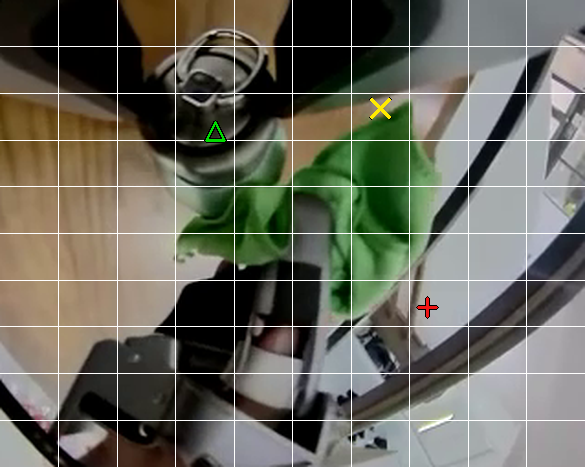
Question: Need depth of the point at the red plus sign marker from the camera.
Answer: 201.0 cm

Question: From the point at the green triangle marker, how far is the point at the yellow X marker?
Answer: 26.1 cm

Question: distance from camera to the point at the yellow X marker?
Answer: 29.2 cm

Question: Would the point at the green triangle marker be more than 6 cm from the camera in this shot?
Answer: yes

